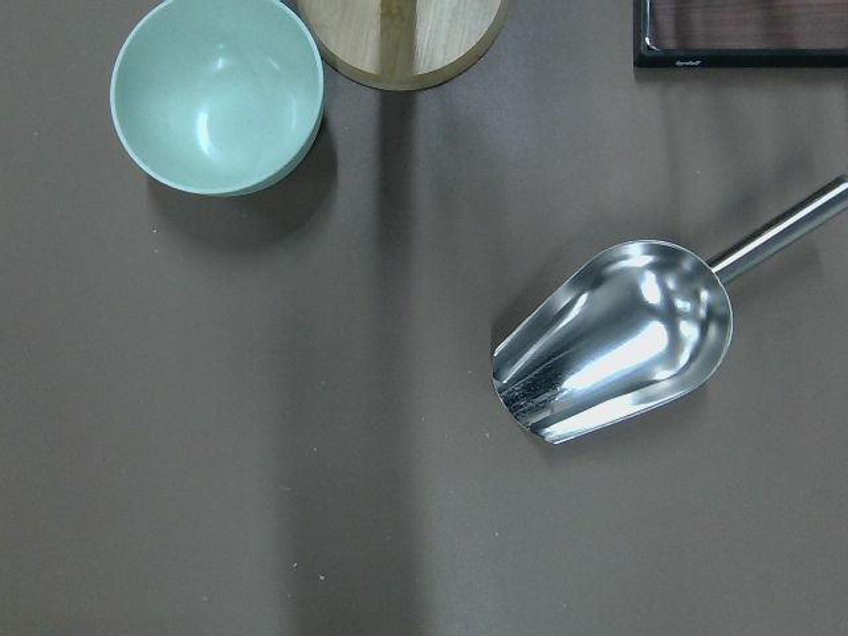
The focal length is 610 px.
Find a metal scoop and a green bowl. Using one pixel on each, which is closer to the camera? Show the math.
Metal scoop: at (634, 331), depth ≈ 37.9 cm
Green bowl: at (216, 98), depth ≈ 42.7 cm
Comparison: 37.9 < 42.7
Answer: metal scoop
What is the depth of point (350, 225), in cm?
42.3
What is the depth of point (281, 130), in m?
0.424
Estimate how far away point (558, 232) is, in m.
0.414
